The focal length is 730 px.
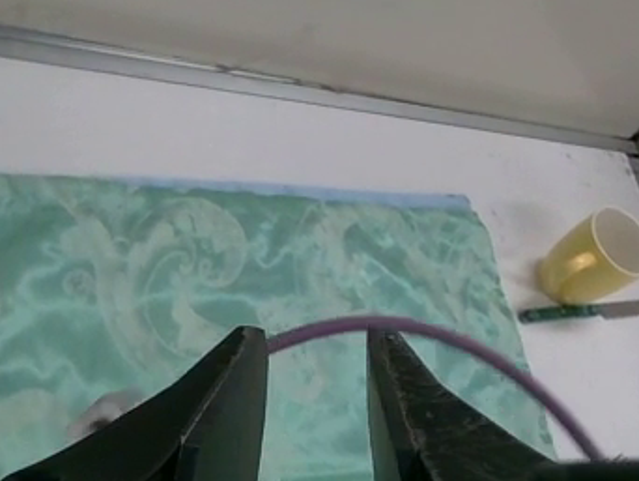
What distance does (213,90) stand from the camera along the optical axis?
2.431ft

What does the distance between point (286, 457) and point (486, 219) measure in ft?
1.210

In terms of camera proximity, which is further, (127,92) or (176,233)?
(127,92)

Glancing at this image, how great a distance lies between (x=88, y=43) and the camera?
2.309 feet

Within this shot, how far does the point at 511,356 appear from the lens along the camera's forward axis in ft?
2.374

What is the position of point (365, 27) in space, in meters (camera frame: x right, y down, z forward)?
(0.047, -0.219, 0.756)

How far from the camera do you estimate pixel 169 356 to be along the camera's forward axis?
1.921 feet

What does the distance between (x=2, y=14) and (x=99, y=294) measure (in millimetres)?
281

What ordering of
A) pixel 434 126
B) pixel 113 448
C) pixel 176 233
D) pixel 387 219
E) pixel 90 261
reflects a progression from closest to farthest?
pixel 113 448
pixel 90 261
pixel 176 233
pixel 387 219
pixel 434 126

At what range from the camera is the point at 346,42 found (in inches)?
30.38

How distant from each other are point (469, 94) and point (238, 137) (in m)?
0.317

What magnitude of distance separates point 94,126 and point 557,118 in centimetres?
60.0

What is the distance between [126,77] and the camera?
0.703m

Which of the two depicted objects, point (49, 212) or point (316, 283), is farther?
point (316, 283)

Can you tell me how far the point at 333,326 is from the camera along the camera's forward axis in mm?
638

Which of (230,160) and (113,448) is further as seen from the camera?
(230,160)

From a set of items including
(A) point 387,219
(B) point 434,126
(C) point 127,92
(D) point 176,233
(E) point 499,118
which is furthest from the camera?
(E) point 499,118

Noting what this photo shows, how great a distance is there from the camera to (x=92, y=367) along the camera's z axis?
55.4cm

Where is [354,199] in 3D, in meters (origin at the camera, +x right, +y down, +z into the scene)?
(0.035, -0.041, 0.738)

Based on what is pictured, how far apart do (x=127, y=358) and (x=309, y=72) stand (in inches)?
15.20

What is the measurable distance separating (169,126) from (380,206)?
222 millimetres

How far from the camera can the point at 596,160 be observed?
0.949 metres

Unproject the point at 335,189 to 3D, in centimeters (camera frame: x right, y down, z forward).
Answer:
(1.6, -5.0, 73.6)
